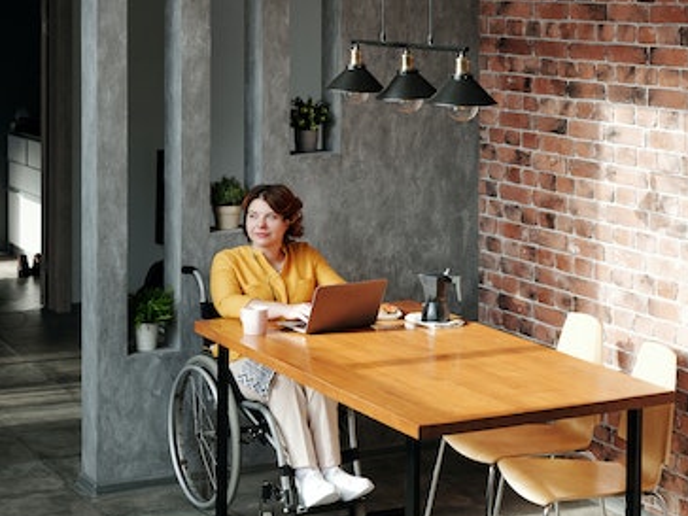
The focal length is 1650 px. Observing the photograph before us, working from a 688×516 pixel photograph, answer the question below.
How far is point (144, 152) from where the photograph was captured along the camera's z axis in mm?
10339

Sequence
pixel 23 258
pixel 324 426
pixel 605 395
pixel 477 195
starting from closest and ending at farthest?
pixel 605 395, pixel 324 426, pixel 477 195, pixel 23 258

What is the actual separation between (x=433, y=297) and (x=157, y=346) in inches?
51.1

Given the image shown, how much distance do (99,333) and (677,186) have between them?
2.28 meters

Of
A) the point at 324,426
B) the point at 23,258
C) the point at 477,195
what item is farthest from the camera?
the point at 23,258

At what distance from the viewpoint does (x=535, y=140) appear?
6.56 metres

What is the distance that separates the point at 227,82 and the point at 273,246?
328cm

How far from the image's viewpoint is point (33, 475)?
6.73 meters

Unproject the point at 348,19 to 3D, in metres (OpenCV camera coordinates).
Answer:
(0.02, -0.95, 6.61)

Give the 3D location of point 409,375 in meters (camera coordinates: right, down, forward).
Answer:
(0.20, 0.36, 5.12)

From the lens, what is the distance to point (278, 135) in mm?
6563

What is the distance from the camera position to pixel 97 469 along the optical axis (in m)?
6.47

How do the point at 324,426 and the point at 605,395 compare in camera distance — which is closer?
the point at 605,395

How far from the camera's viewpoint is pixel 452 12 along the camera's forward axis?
6807mm

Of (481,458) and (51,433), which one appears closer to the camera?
(481,458)

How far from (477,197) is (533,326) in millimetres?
650

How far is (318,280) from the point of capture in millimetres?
6165

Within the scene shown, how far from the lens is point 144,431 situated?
6539 mm

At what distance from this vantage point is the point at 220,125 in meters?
9.32

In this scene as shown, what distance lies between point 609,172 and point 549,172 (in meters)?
0.42

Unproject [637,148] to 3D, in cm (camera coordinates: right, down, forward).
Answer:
(106, -39, 593)

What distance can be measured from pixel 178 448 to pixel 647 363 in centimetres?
199

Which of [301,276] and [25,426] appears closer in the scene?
[301,276]
